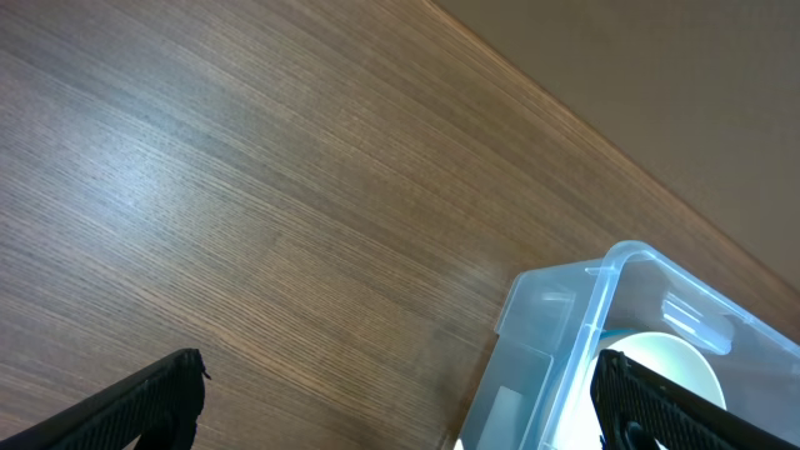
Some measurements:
In order to align with the container located at (626,291), should the arm translate left or right?

Looks like right.

I need the approach-axis distance from the fingertips to the container located at (626,291). Round it.

About 8 inches.

